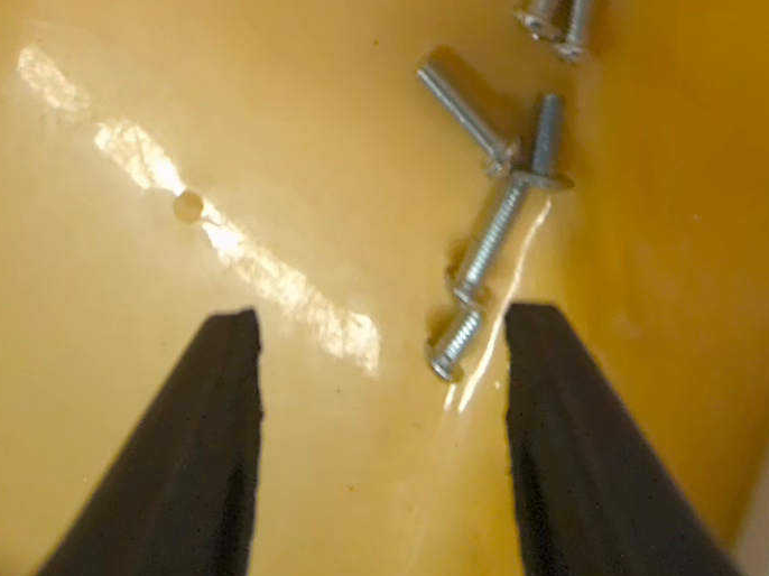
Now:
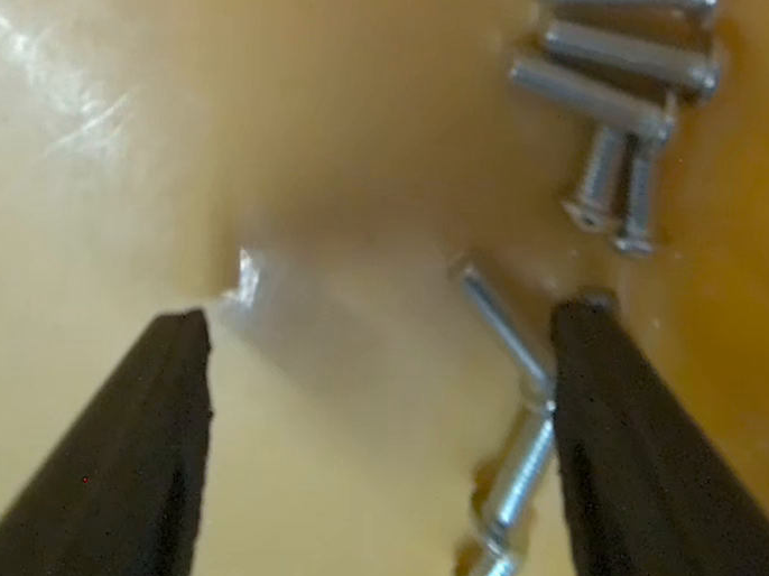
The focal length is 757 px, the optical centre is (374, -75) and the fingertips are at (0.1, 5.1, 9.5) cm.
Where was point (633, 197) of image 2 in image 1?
[575, 13]
